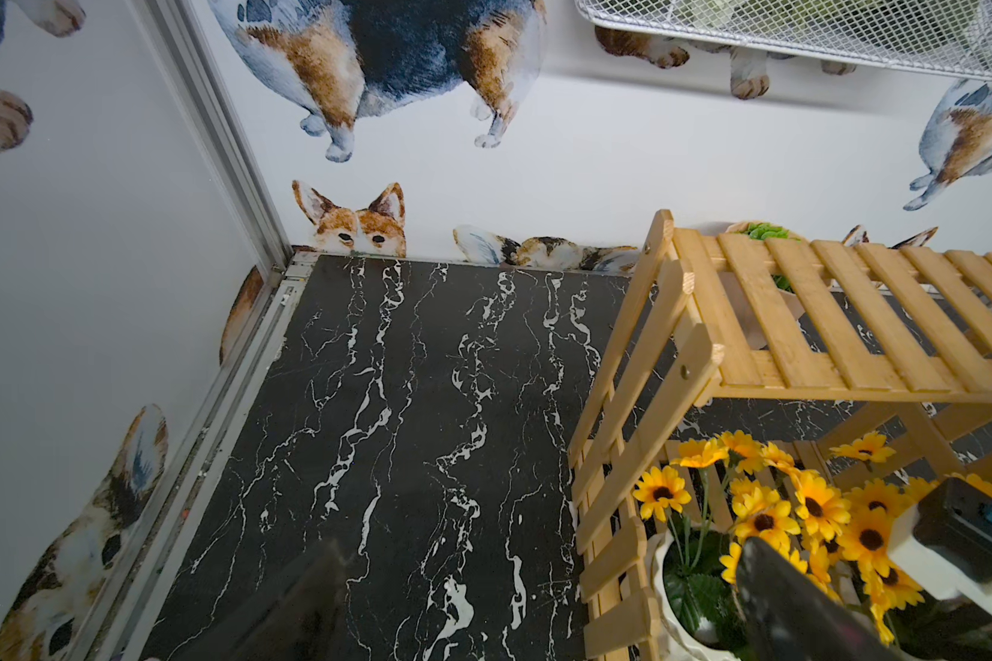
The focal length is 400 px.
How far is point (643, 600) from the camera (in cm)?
21.9
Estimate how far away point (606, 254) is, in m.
0.628
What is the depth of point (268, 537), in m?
0.357
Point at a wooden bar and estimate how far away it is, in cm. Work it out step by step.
Location: (911, 361)
Endpoints: (822, 241), (932, 390)
Span in pixels = sqrt((932 - 822)^2 + (390 - 241)^2) = 185 px
True span: about 9.3 cm
Depth = focal length * true span / span in pixels = 400 * 9.3 / 185 = 20.1 cm
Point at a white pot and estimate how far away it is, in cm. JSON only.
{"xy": [687, 658], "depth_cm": 26.7}
